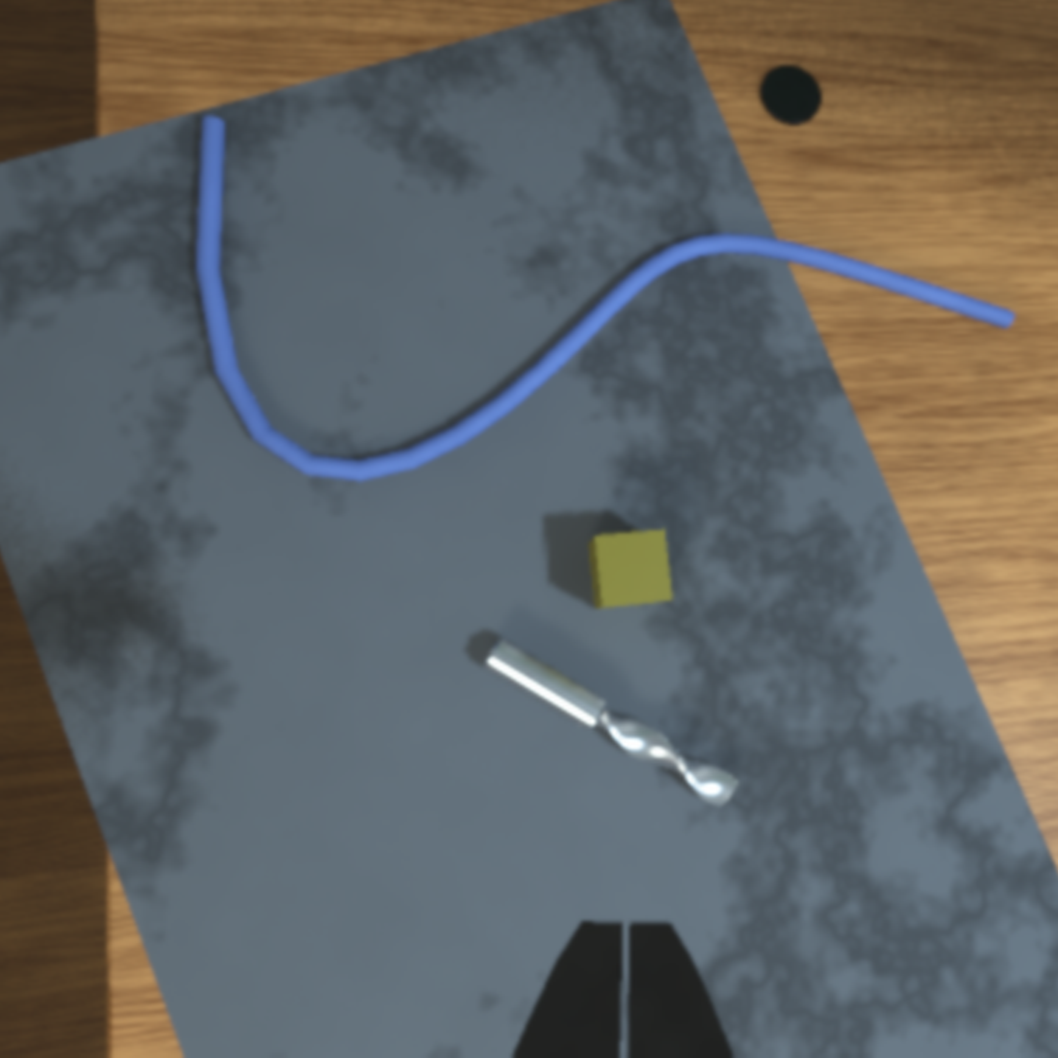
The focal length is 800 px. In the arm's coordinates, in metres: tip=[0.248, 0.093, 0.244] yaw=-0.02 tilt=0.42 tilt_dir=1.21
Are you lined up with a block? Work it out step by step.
Block: pixel (630, 568)
Where the gripper would land: (562, 775)
Error right in the image ~ 0.018 m
Error up in the image ~ 0.068 m
Image right, in the arm's axes = (cos(yaw), sin(yaw)) = (cos(-0.02), sin(-0.02)) = (1.000, -0.020)
Image up, in the arm's axes = (-sin(yaw), cos(yaw)) = (0.020, 1.000)
Move = error right * image right + error up * image up = 0.018 * (1.000, -0.020) + 0.068 * (0.020, 1.000) = (0.019, 0.068) m
New position = tip + move = (0.248, 0.093) + (0.019, 0.068) = (0.267, 0.161) m
Distance to move = sqrt(0.019**2 + 0.068**2) = 0.071 m
Lined up (within 0.02 m)? 0.071 >= 0.02, so no
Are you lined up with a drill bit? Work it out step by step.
Drill bit: pixel (593, 714)
Where the gripper would land: (562, 775)
Error right in the image ~ 0.009 m
Error up in the image ~ 0.021 m
Image right, in the arm's axes = (cos(yaw), sin(yaw)) = (cos(-0.02), sin(-0.02)) = (1.000, -0.020)
Image up, in the arm's axes = (-sin(yaw), cos(yaw)) = (0.020, 1.000)
Move = error right * image right + error up * image up = 0.009 * (1.000, -0.020) + 0.021 * (0.020, 1.000) = (0.009, 0.021) m
New position = tip + move = (0.248, 0.093) + (0.009, 0.021) = (0.257, 0.114) m
Distance to move = sqrt(0.009**2 + 0.021**2) = 0.023 m
Lined up (within 0.02 m)? 0.023 >= 0.02, so no
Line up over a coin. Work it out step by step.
Coin: pixel (789, 94)
Where the gripper would land: (562, 775)
Error right in the image ~ 0.082 m
Error up in the image ~ 0.259 m
Image right, in the arm's axes = (cos(yaw), sin(yaw)) = (cos(-0.02), sin(-0.02)) = (1.000, -0.020)
Image up, in the arm's axes = (-sin(yaw), cos(yaw)) = (0.020, 1.000)
Move = error right * image right + error up * image up = 0.082 * (1.000, -0.020) + 0.259 * (0.020, 1.000) = (0.087, 0.257) m
New position = tip + move = (0.248, 0.093) + (0.087, 0.257) = (0.335, 0.350) m
Distance to move = sqrt(0.087**2 + 0.257**2) = 0.271 m
Lined up before the move (within 0.02 m)? 0.271 >= 0.02, so no
